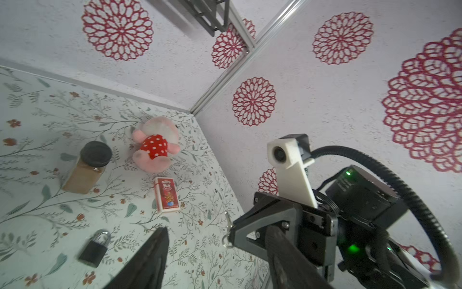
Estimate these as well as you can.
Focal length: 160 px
How wide is the red card pack, for grasping purposes? Tell me briefly.
=> Close to 2.2 in.
Need the red card pack's length. Tell me briefly.
=> I'd put the red card pack at 3.5 in.
Which of the spice jar or the red card pack is the shorter distance from the camera? Tell me briefly.
=> The spice jar is the nearer one.
I want to know how far the red card pack located at (164, 184) is from the matte black padlock located at (92, 255). Tell me briefly.
=> That's roughly 7.9 in.
Can you tell how far the matte black padlock is from the camera? Tell me briefly.
=> That's 10.6 in.
